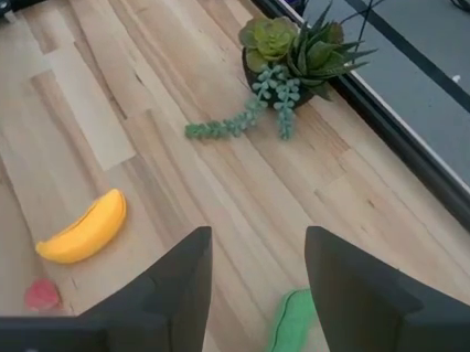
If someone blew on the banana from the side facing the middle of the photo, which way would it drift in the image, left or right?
left
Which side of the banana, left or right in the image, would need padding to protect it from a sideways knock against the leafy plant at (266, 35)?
right
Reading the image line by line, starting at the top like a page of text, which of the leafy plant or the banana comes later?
the banana
